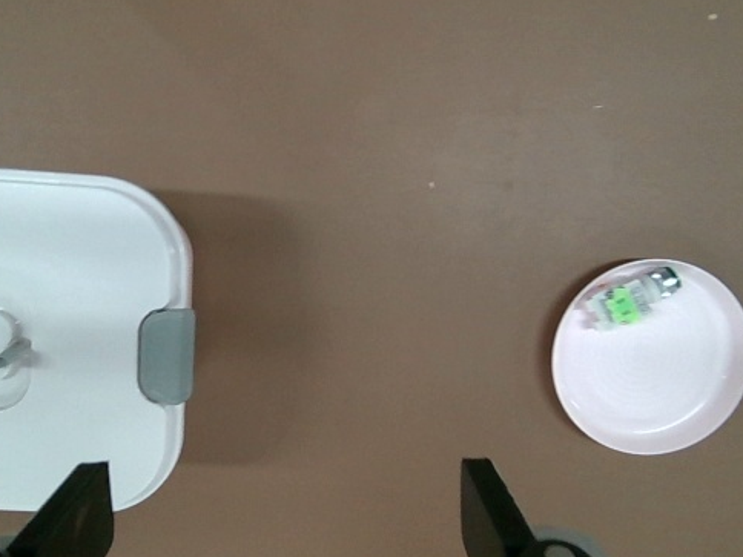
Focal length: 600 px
Operator check: the box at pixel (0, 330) left or right of TCP?

left

How far is the box beyond where the jaws currently end, along the gripper axis?

~24.2 centimetres

